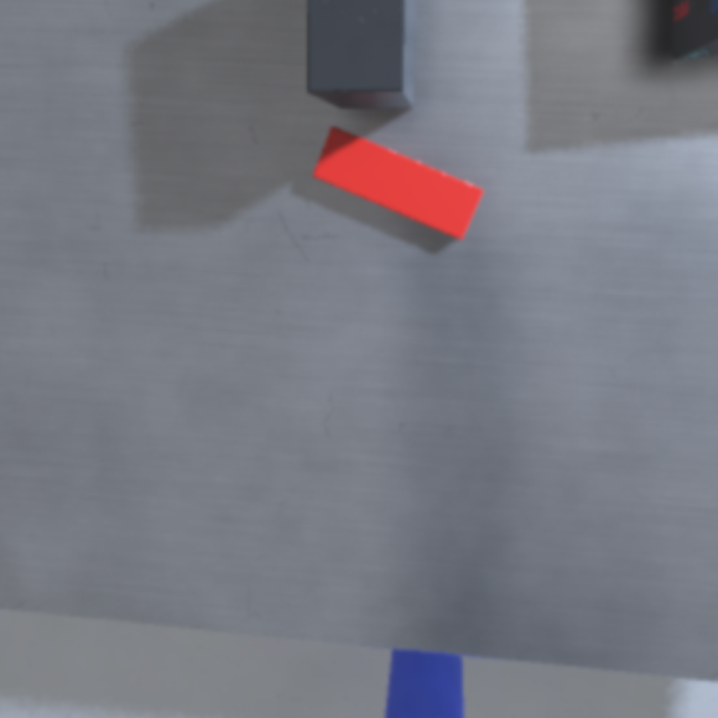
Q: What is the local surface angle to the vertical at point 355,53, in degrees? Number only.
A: 90
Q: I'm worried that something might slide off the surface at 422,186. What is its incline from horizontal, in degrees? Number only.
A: 0
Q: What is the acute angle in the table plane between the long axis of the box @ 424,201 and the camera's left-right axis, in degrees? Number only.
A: 22
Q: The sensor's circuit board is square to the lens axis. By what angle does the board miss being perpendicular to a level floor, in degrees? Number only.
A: 77
